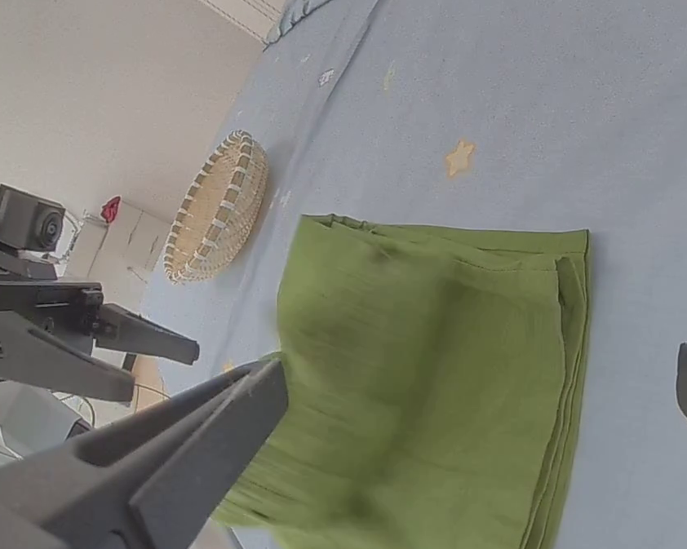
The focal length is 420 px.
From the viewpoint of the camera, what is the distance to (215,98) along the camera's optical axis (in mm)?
2816

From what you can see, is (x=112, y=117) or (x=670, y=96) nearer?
(x=670, y=96)

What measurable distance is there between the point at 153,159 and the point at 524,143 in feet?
11.056

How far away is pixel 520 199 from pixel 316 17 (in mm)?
941

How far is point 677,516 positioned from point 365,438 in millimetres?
179

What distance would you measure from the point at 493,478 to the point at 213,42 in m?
2.916

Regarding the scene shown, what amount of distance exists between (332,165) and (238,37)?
245.4 centimetres

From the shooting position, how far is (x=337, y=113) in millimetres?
579

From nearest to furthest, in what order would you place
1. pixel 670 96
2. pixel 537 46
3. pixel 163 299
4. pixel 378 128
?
pixel 670 96
pixel 537 46
pixel 378 128
pixel 163 299

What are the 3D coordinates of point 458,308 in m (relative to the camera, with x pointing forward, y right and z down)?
(0.264, 0.070, 0.023)

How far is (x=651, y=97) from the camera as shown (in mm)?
193

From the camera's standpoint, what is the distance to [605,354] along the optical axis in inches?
7.56

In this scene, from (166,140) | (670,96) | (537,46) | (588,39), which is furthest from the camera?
(166,140)

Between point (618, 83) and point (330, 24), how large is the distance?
0.767 m

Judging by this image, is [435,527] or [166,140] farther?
[166,140]

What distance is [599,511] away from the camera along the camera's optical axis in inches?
6.88

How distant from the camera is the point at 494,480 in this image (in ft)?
0.710

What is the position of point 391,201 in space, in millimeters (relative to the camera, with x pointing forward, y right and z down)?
(396, 44, -67)

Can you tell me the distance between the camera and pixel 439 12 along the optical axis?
1.470 ft

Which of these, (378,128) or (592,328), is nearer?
(592,328)

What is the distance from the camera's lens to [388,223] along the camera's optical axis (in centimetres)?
38.7

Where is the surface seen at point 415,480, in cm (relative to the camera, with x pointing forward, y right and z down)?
(25.7, 3.8, 12.8)

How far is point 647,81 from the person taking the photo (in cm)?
19.7
